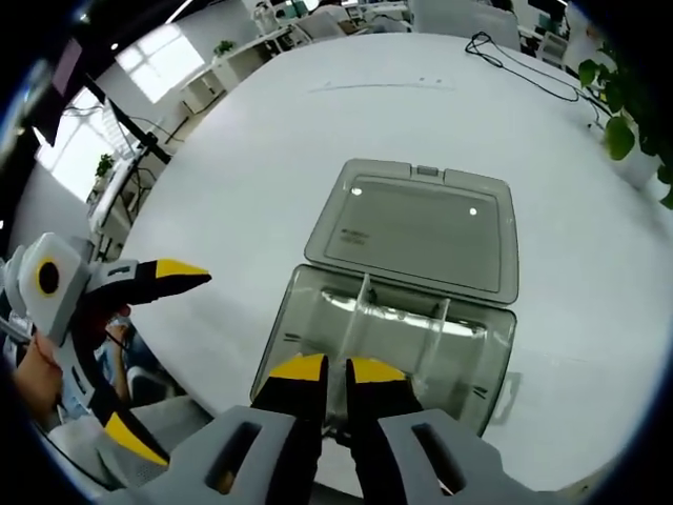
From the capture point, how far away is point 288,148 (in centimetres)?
30.1

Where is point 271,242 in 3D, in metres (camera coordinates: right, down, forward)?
(-0.072, -0.017, 0.239)

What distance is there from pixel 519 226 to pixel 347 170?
184 mm

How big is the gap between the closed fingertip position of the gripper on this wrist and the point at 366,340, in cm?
5.0

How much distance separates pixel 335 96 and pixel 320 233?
320 mm

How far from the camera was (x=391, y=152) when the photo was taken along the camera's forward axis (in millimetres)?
241

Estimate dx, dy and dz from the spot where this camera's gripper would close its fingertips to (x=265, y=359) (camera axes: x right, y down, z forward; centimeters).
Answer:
(-5.6, 1.2, 1.8)

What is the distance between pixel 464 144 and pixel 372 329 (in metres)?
0.24

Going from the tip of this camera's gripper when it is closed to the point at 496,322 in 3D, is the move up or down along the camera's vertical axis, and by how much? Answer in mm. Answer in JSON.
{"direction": "up", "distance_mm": 19}

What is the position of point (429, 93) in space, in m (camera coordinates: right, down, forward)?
(0.156, -0.278, 0.277)

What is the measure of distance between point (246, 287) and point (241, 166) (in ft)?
0.71

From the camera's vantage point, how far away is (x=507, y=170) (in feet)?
0.61

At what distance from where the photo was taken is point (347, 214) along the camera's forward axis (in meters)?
0.19

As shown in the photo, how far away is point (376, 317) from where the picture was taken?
17.6 cm

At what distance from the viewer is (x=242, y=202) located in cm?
28.3

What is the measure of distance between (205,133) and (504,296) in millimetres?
710

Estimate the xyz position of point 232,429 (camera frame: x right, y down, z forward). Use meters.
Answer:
(-0.030, 0.050, 0.045)

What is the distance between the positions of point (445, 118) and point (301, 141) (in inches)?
8.50

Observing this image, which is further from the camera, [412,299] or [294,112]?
[294,112]

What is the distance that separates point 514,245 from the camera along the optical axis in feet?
0.43

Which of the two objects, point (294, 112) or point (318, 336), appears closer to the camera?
point (318, 336)

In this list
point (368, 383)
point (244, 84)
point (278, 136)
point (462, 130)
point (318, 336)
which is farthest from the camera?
point (244, 84)

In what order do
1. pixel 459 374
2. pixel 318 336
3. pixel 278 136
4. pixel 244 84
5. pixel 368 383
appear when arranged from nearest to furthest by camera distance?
pixel 368 383 → pixel 459 374 → pixel 318 336 → pixel 278 136 → pixel 244 84

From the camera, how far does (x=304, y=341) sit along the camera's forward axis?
0.18m

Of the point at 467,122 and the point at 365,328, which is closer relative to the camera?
the point at 365,328

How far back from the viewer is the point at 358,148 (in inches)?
10.17

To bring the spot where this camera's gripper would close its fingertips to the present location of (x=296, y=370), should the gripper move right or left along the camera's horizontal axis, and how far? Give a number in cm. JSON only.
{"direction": "left", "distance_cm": 2.3}
